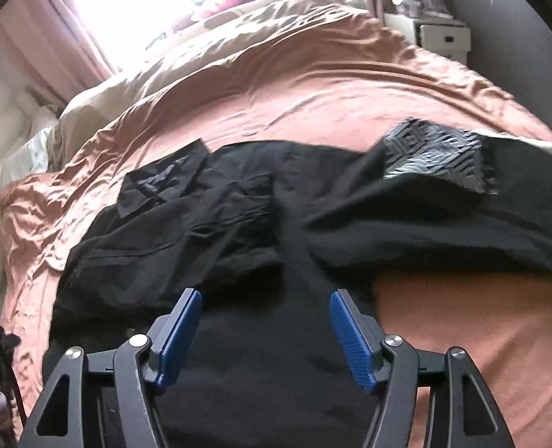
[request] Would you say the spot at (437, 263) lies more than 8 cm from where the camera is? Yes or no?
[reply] Yes.
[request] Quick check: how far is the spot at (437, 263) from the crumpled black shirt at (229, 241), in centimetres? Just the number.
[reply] 18.0
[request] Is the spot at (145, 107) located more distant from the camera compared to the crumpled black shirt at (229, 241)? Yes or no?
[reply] Yes.
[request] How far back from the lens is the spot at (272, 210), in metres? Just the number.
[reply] 0.238
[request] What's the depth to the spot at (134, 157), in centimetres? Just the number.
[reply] 51.3
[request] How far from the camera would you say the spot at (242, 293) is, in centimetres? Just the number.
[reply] 19.8
